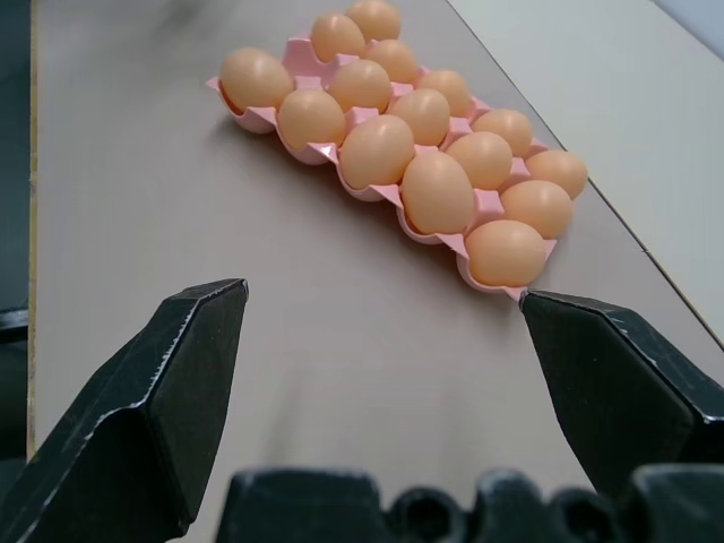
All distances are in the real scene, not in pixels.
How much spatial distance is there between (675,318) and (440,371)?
17.4 cm

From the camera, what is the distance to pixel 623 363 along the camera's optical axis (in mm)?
68

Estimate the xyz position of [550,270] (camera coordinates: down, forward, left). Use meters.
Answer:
(0.001, 0.288, -0.124)

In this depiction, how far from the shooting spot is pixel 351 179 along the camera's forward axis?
25.2 cm

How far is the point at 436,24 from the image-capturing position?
0.449 meters

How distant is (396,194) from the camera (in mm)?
248

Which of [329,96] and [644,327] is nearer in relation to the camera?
[644,327]

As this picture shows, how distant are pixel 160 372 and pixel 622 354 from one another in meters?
0.068

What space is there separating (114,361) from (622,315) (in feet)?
0.259

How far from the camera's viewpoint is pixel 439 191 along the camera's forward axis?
236 millimetres

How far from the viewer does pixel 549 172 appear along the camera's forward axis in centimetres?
28.6

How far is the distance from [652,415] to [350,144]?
0.703 ft

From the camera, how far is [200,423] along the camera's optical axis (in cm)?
7.1

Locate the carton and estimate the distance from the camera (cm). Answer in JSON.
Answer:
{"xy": [295, 50], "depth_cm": 32.4}

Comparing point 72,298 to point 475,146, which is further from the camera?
point 475,146

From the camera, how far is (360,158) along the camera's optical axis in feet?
0.807

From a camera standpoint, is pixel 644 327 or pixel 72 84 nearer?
pixel 644 327

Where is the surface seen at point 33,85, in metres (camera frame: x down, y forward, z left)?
(-0.115, 0.275, 0.201)
